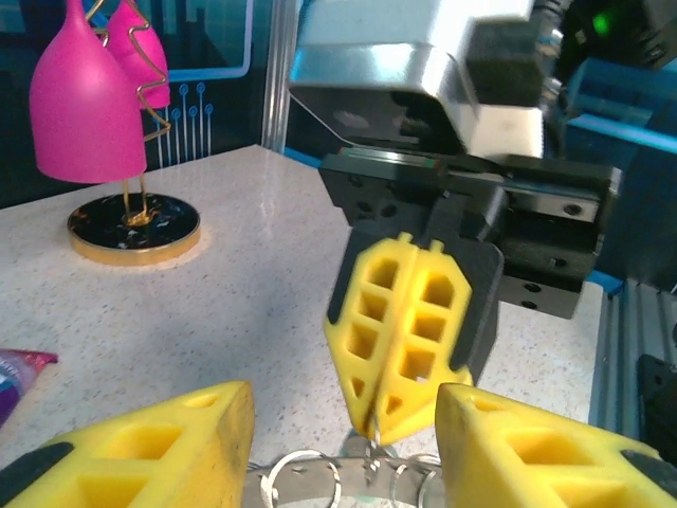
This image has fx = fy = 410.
Seen from the camera, the spot at (400, 316) lies at a depth of 13.1 cm.
distance from the spot at (380, 354) to the spot at (55, 333) is roughly 37.0 cm
The spot at (250, 320) appears at a camera distance of 43.4 cm.
The distance between the camera and the spot at (115, 257) comes out to 46.7 cm.
Going straight from the spot at (400, 316) to the spot at (39, 387) covers 33.7 cm.
The segment joining the spot at (115, 257) and the spot at (250, 320) has a length of 17.7 cm.
